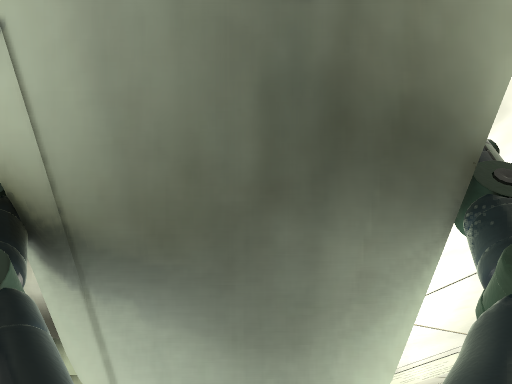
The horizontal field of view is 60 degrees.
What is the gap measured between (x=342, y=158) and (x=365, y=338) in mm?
39

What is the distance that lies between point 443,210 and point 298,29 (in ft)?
0.129

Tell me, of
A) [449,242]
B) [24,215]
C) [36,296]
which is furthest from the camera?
[449,242]

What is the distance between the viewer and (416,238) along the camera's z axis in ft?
0.207

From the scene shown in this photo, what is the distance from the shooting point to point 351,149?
0.046 metres

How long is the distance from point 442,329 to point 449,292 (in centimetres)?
18.0

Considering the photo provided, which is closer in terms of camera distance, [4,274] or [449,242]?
[4,274]

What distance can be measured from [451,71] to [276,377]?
0.052m

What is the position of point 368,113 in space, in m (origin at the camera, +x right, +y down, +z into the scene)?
(0.011, -0.008, 0.044)

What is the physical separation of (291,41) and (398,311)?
0.177ft

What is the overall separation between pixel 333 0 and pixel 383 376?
8.0 cm

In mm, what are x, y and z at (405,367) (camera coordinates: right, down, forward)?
(296, 348, 877)

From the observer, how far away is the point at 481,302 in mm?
66

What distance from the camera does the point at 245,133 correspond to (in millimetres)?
43

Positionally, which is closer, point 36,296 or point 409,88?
point 409,88

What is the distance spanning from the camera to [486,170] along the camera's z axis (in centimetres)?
7.9

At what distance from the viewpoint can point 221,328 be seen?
62mm

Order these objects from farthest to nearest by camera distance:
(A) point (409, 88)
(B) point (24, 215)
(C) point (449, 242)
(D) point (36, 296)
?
(C) point (449, 242)
(D) point (36, 296)
(B) point (24, 215)
(A) point (409, 88)

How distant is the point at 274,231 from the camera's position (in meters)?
0.051

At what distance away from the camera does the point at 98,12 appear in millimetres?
38

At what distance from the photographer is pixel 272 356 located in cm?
6.7

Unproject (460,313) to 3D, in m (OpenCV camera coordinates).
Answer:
(0.285, 0.169, 0.616)

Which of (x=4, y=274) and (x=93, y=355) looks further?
(x=93, y=355)
